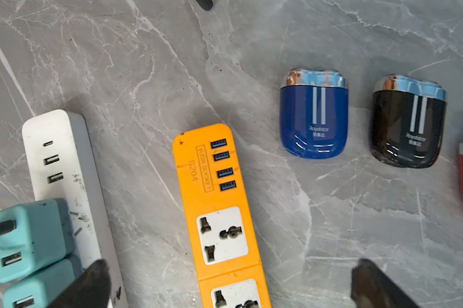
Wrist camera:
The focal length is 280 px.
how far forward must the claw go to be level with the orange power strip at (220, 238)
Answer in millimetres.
87 millimetres.
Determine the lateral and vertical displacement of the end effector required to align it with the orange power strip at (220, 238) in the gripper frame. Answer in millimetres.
10 millimetres left and 83 millimetres down.
